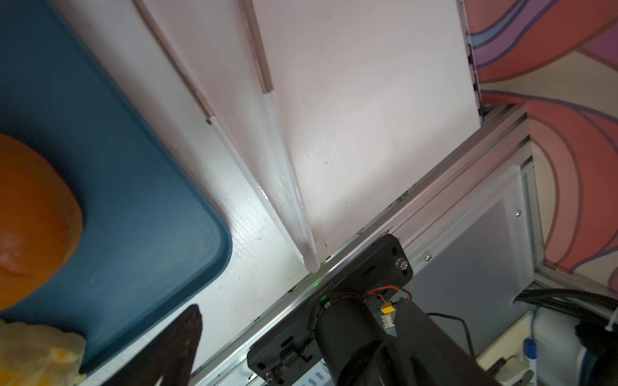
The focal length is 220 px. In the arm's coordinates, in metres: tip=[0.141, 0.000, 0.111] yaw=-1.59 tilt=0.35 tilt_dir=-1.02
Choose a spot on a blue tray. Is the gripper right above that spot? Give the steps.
Blue tray: at (155, 245)
Where the gripper would land: (264, 219)
Error right in the image: about -0.086 m
Error up in the image: about -0.009 m
Image right, in the arm's axes = (cos(yaw), sin(yaw)) = (cos(-1.59), sin(-1.59)) = (-0.019, -1.000)
Image up, in the arm's axes = (-sin(yaw), cos(yaw)) = (1.000, -0.019)
Move = error right * image right + error up * image up = -0.086 * (-0.019, -1.000) + (-0.009) * (1.000, -0.019) = (-0.007, 0.086) m
Target = tip + move = (0.141, 0.000) + (-0.007, 0.086) = (0.134, 0.086) m
Distance to move = sqrt((-0.007)^2 + 0.086^2) = 0.086 m
Lined up (within 0.02 m)? 0.086 >= 0.02, so no
